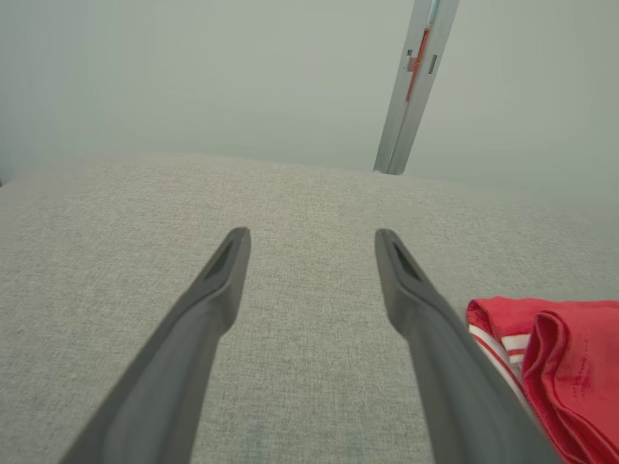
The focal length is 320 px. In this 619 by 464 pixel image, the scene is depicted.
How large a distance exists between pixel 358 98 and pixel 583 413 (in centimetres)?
62.9

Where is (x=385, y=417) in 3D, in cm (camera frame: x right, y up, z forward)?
(4.2, -10.3, 17.6)

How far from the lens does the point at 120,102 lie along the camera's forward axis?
67.0 cm

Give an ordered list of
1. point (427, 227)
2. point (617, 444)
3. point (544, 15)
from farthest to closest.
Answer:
point (544, 15) > point (427, 227) > point (617, 444)

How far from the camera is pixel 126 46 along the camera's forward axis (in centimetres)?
60.2

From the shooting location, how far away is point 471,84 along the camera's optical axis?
640mm

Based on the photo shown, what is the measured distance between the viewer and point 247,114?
26.86 inches

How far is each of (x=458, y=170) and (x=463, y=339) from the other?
78.0 cm

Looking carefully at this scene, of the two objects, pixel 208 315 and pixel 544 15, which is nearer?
pixel 208 315

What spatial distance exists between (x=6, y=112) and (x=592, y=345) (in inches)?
42.14

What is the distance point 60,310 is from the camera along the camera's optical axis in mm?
200

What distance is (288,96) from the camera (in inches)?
25.96

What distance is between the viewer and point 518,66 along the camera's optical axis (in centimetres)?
61.6

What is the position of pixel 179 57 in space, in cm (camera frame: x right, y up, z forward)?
(-26.5, 35.9, 61.5)

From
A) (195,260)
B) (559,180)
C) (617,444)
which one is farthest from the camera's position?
(559,180)

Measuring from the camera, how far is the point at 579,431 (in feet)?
0.520

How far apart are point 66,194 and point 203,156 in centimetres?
17.2

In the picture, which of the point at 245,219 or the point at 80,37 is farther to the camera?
the point at 80,37

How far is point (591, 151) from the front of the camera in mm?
719

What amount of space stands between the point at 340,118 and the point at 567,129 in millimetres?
511

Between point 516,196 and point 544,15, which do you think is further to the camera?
point 544,15

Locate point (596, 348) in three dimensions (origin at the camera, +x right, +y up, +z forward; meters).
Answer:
(0.161, -0.066, 0.174)

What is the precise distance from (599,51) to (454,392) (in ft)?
2.831
